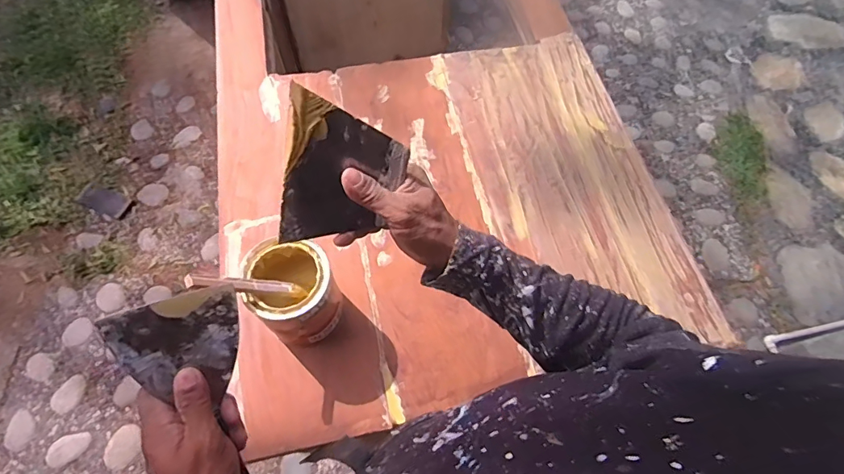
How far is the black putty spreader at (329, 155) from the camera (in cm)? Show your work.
Edges: (292, 80), (292, 241)
True span ≈ 13.9 cm
Span in the image = 241 - 80 = 161 px
Focal length ≈ 460 px
Depth = focal length × true span / span in the image = 460 × 13.9 / 161 = 39.7 cm
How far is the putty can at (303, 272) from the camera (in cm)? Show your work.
Edges: (291, 243), (291, 346)
True span ≈ 13.5 cm
Span in the image = 346 - 243 = 103 px
Depth = focal length × true span / span in the image = 460 × 13.5 / 103 = 60.3 cm
